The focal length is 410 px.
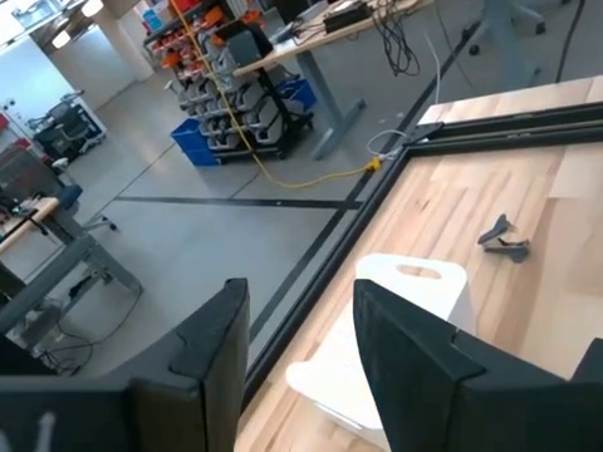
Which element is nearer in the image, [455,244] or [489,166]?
[455,244]

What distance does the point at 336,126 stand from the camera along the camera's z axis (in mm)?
3229

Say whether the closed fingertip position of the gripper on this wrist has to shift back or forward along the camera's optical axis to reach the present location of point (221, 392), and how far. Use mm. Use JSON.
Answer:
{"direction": "back", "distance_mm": 39}

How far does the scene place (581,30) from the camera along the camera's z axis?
263.8 centimetres

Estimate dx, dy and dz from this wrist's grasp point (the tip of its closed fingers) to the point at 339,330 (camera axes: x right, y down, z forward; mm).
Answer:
(45, 108, 392)

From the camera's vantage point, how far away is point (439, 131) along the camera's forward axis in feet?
2.611

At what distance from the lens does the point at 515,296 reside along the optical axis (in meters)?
0.482

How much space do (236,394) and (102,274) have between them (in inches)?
126.51

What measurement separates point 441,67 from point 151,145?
146.12 inches

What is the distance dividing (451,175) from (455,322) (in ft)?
1.160

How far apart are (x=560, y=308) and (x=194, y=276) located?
2.463 meters

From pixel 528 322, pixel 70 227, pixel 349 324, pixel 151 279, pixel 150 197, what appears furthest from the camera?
pixel 150 197

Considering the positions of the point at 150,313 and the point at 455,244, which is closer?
the point at 455,244

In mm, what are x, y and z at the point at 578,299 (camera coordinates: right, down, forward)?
(289, 77, 447)

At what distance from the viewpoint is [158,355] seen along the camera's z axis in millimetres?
65

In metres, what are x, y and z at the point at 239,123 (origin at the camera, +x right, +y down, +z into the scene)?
(-0.534, -0.870, 3.434)

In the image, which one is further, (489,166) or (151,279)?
(151,279)

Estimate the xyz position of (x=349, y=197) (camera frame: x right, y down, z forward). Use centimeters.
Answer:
(29.0, -17.3, 252.8)

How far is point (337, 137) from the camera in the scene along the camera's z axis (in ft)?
10.553

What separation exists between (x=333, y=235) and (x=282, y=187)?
0.867 m

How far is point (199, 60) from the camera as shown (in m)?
3.170

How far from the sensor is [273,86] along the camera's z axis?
3289mm

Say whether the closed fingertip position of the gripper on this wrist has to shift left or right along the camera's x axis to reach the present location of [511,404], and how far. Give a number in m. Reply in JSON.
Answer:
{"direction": "right", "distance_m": 0.024}

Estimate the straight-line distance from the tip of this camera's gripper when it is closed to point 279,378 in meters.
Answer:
0.475

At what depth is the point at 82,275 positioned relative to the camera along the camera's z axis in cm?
308.2

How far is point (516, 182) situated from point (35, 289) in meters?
2.594

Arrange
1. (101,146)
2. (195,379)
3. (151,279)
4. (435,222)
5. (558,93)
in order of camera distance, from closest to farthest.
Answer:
(195,379) → (435,222) → (558,93) → (151,279) → (101,146)
